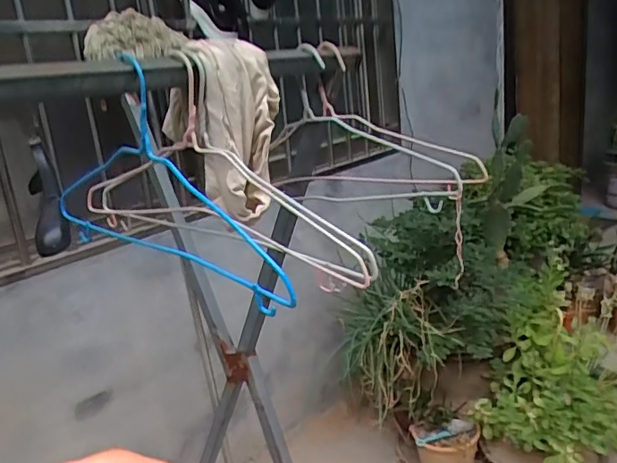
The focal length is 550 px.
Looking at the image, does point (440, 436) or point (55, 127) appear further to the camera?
point (440, 436)

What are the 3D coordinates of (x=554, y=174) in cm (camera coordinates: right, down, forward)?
(109.7, -25.3, 247.1)

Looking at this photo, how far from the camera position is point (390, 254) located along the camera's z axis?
1795mm

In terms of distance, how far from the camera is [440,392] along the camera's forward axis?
5.920ft

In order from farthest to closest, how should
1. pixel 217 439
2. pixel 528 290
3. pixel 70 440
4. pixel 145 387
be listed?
pixel 528 290
pixel 145 387
pixel 70 440
pixel 217 439

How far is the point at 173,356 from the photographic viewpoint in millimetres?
1555

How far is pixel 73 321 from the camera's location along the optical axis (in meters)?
1.318

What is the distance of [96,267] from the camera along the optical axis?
1.291 metres

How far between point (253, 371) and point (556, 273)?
1211 millimetres

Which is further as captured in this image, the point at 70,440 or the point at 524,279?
the point at 524,279

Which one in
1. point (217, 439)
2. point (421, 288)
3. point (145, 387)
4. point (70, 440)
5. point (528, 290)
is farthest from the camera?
point (528, 290)

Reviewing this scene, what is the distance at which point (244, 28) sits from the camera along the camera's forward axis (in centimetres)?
144.9

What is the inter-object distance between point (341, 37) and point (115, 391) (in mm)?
1295

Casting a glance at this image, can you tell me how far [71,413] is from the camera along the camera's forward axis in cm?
136.6

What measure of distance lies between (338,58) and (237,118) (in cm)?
22.4

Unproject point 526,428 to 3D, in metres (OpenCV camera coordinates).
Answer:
(0.628, 0.569, 1.601)

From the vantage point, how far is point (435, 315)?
5.839 feet

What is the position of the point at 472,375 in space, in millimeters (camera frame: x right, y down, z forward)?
(522, 460, 1766)

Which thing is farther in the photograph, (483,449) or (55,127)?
(483,449)

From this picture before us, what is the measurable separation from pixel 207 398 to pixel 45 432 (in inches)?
17.96

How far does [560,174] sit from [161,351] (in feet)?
6.176

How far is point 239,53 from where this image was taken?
61.3 cm

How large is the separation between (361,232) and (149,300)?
2.530ft
